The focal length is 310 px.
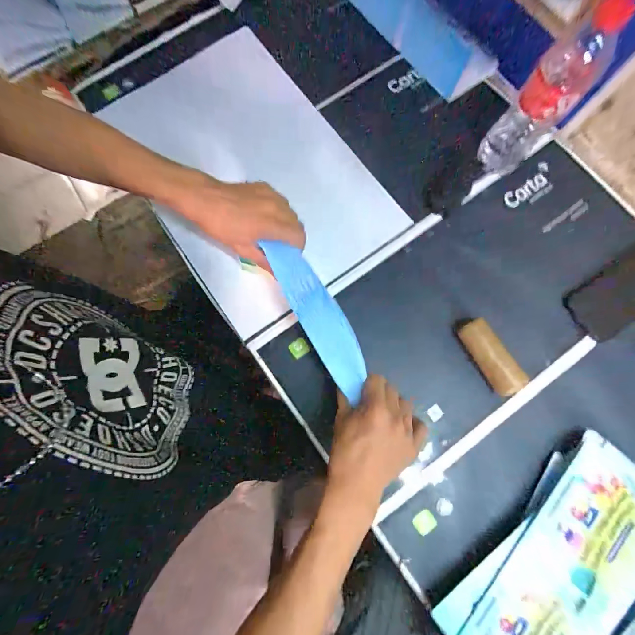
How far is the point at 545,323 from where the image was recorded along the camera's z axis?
508 millimetres

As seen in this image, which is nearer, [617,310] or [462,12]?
[617,310]

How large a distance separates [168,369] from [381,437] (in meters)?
0.251

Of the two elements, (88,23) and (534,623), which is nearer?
(534,623)

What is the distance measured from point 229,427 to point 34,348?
0.986ft

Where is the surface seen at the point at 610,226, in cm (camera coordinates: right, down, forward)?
(46.4, -14.4, 49.9)

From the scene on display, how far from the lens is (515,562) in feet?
1.266

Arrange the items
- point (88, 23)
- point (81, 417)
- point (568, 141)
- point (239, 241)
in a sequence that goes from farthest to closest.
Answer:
point (568, 141), point (88, 23), point (239, 241), point (81, 417)

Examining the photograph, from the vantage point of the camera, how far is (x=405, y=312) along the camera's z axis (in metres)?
0.493

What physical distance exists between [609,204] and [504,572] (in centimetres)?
55.9

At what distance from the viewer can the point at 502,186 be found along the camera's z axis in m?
0.528

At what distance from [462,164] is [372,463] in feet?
2.006

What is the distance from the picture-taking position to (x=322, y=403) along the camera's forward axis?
45.7cm

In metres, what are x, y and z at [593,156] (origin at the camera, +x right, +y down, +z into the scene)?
(0.476, -0.277, 0.542)

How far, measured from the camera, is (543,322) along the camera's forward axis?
508 millimetres

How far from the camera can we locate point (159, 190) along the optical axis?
33.8 cm

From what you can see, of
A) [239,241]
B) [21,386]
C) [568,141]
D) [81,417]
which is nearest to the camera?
[21,386]

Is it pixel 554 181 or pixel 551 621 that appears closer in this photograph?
pixel 551 621

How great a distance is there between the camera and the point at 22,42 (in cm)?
52.5

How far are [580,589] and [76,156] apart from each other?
2.440 feet

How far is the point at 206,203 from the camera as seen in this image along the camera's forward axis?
1.102 ft

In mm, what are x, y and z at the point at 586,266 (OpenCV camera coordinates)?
(433, -82, 507)

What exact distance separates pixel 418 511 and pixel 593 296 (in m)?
0.433
